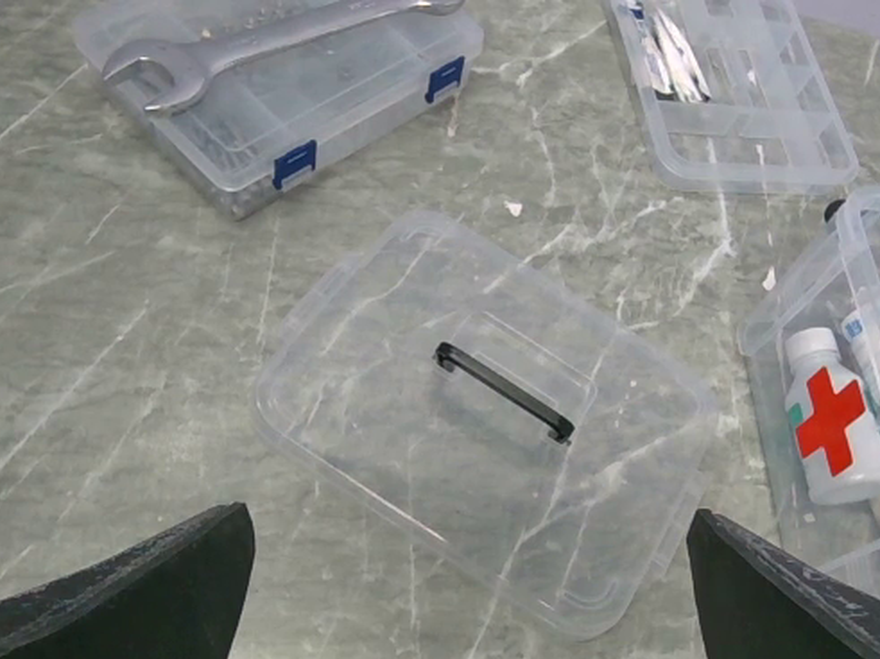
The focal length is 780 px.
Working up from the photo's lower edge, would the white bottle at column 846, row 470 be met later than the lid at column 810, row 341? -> no
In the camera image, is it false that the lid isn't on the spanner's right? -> yes
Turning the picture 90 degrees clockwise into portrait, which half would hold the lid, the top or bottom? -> bottom
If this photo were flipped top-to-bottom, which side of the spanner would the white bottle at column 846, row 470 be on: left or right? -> right
